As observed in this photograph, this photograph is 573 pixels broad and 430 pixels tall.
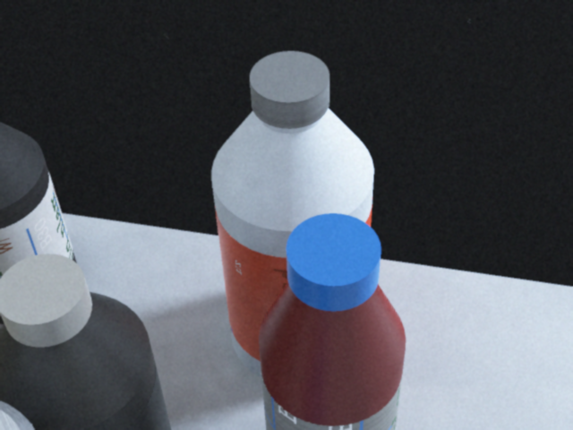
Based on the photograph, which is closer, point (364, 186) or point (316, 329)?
point (316, 329)

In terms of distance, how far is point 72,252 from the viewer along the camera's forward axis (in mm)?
483

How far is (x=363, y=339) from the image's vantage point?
303 mm

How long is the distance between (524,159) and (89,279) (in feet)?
1.73

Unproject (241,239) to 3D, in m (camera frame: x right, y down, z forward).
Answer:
(-0.018, 0.010, 0.375)

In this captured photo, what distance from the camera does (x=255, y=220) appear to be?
1.188 ft

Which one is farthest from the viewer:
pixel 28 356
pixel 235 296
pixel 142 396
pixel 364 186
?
pixel 235 296

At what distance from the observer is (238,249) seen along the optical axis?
15.04 inches

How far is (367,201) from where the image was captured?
1.232ft

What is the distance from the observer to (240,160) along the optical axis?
1.191 ft

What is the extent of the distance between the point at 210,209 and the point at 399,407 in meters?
0.63

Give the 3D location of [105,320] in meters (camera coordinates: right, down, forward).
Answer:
(-0.065, 0.037, 0.328)

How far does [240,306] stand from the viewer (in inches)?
16.35

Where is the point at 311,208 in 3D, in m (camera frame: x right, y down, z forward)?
(0.010, -0.003, 0.358)

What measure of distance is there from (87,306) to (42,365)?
0.03 metres

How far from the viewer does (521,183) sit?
0.92 meters

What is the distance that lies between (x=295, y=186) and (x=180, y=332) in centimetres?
14.5

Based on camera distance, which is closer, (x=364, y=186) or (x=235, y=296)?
(x=364, y=186)

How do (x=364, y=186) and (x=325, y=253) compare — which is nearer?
(x=325, y=253)

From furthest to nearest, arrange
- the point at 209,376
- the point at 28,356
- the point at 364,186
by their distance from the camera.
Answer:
1. the point at 209,376
2. the point at 364,186
3. the point at 28,356

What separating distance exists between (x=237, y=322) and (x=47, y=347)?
132 millimetres

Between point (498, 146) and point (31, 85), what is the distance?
0.48 meters

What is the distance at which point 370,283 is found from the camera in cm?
28.8
